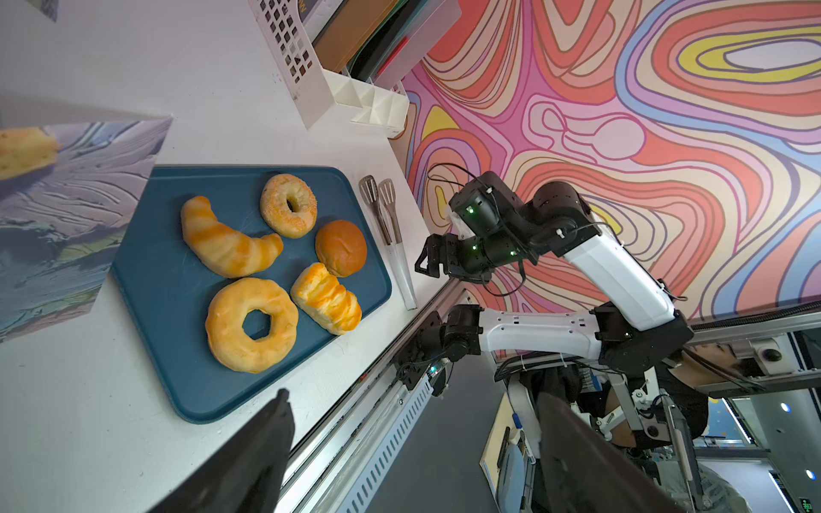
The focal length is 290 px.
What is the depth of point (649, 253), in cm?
65.0
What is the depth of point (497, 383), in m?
0.829
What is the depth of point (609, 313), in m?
0.475
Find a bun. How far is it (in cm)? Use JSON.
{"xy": [340, 244], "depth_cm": 46.9}
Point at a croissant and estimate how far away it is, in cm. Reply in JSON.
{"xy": [232, 253], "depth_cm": 33.3}
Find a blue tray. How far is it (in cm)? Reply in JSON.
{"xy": [169, 287], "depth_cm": 30.6}
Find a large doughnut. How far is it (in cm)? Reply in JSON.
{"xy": [246, 355], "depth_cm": 31.8}
